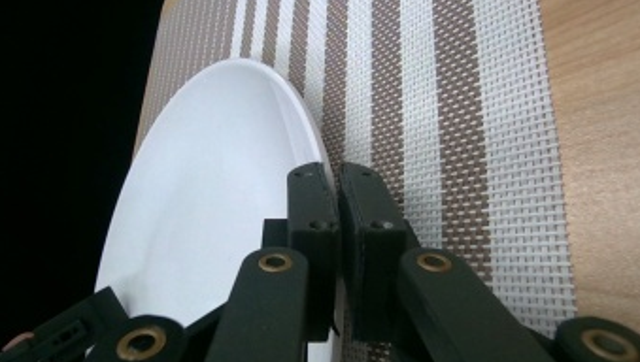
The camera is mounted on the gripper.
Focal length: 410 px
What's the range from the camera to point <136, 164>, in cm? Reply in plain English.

Looking through the camera, point <136, 164> is about 22.5 cm away.

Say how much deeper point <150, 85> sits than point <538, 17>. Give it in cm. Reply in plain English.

With point <538, 17> set to zero depth, point <150, 85> sits at 24.6 cm.

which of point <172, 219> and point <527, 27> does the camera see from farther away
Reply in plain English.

Of point <172, 219> and point <527, 27>, the more distant from the viewpoint is point <172, 219>.

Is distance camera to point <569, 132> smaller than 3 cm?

no

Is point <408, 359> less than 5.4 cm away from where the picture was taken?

no

